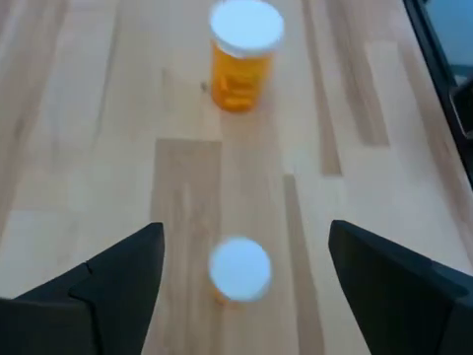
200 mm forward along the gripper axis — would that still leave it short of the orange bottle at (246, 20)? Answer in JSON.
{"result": false}
